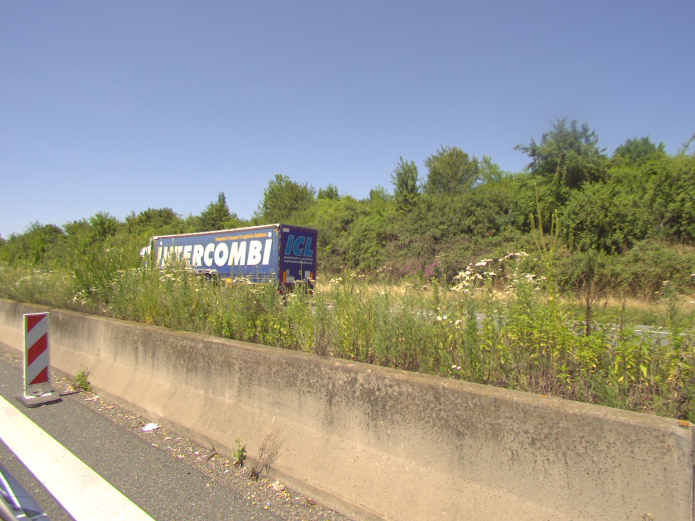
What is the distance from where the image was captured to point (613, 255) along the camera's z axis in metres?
21.1

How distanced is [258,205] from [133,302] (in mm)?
58511

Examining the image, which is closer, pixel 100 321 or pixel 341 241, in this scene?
pixel 100 321

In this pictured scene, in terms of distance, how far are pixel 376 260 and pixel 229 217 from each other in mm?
27242

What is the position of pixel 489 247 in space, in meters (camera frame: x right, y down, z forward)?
(8.78, -0.81, 27.20)

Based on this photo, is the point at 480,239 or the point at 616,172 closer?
the point at 616,172

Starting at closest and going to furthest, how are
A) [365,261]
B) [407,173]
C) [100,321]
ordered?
[100,321] < [365,261] < [407,173]

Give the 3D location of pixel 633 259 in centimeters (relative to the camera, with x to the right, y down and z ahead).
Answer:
(1363, -7, 2091)

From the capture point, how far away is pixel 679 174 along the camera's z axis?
2194 cm

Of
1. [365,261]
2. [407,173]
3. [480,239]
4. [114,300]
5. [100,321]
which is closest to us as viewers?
[100,321]

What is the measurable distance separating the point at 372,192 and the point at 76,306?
4059 centimetres

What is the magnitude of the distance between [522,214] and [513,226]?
4.11ft

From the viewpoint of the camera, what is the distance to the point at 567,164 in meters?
25.1

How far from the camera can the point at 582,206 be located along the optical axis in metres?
23.5

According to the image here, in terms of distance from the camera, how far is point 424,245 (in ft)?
96.5

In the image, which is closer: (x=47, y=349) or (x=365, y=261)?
(x=47, y=349)

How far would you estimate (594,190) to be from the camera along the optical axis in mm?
23531

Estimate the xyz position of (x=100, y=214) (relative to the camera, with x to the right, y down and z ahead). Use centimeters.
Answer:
(-4288, -772, 7703)

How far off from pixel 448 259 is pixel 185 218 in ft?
142

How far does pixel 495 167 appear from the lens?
3486cm

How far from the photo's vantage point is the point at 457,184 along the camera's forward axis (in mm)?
35143

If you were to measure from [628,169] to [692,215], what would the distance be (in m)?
4.11

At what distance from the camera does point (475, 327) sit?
1365 cm
